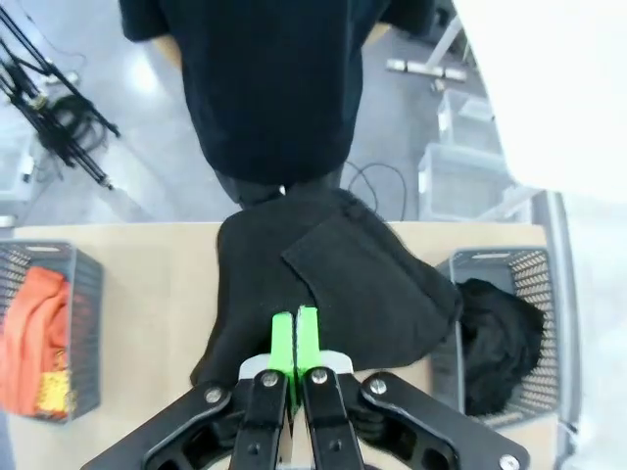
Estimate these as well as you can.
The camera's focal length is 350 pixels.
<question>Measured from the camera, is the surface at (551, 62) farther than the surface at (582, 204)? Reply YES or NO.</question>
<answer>NO</answer>
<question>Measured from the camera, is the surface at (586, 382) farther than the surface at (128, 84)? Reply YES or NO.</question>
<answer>NO</answer>
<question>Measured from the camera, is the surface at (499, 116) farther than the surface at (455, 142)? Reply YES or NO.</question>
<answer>NO</answer>
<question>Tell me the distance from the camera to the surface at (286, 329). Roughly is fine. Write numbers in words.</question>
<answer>thirteen centimetres</answer>
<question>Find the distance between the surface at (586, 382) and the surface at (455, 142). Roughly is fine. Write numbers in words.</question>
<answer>one hundred forty-eight centimetres</answer>
